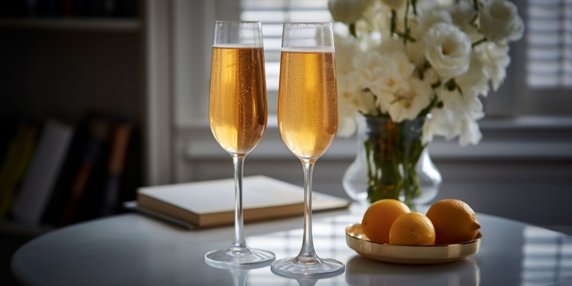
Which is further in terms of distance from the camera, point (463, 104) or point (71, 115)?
point (71, 115)

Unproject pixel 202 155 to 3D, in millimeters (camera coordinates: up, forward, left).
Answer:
(-38, 2205, 265)

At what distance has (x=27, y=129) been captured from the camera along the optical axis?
7.11 feet

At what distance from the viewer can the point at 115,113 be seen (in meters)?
2.37

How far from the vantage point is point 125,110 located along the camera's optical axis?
2369 millimetres

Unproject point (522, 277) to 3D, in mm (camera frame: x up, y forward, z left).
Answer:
(-166, 860, -292)

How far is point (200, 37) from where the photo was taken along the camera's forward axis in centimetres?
220

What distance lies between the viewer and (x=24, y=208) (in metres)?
2.11

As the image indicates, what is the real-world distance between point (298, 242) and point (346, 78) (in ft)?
0.95

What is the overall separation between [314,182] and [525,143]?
67 cm

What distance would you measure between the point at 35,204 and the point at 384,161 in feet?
4.33

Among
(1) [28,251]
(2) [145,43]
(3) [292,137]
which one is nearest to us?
(3) [292,137]

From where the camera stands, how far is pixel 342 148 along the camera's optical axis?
2195 mm

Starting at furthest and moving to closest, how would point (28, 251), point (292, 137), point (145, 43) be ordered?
point (145, 43)
point (28, 251)
point (292, 137)

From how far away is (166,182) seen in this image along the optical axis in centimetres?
220

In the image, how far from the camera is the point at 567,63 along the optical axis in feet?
7.48

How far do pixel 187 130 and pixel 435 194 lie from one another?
1175mm

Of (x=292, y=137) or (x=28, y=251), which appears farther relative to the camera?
(x=28, y=251)

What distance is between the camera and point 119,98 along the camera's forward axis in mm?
2363

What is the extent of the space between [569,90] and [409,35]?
1.37 metres

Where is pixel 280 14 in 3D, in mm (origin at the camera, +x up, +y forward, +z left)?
(423, 2295, 18)

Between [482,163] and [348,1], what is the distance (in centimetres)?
122
